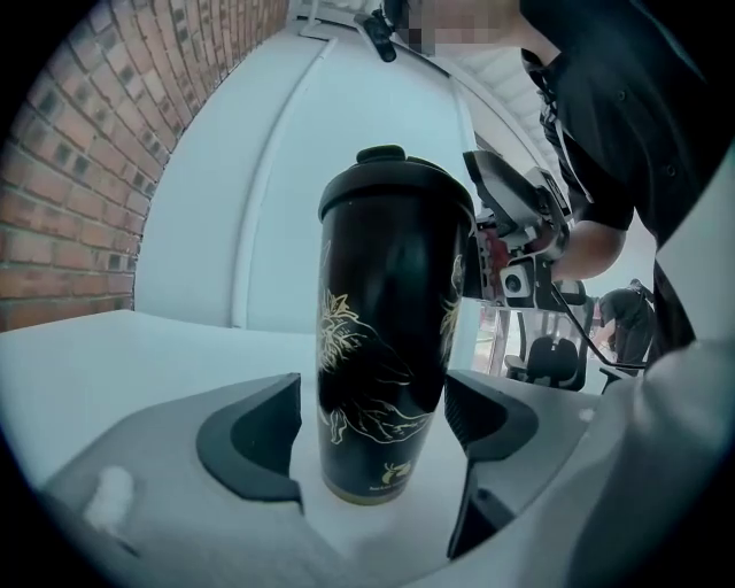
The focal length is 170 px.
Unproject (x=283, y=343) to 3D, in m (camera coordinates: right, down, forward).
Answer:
(-0.236, 0.146, 0.432)

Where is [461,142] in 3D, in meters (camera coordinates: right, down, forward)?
(0.527, -0.854, 0.748)

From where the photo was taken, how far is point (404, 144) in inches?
23.99

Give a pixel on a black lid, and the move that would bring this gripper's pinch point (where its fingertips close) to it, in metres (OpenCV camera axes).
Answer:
(397,180), offset (0.004, -0.101, -0.043)

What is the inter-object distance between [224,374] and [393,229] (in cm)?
53.8

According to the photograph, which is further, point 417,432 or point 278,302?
point 278,302

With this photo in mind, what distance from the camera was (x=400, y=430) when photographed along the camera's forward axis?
8.4 cm

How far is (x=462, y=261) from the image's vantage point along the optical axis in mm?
85

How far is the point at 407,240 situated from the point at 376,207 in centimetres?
2.0

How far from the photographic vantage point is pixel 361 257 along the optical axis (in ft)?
0.246

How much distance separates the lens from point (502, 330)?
1.319m

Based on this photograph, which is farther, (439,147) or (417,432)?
(439,147)

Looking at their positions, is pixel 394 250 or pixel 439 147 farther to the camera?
pixel 439 147

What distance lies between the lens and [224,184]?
1.258 ft

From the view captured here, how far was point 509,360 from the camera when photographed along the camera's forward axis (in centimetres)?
62.5

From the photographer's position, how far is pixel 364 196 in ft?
0.239

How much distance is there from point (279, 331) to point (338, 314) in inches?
18.81

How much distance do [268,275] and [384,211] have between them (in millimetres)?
491
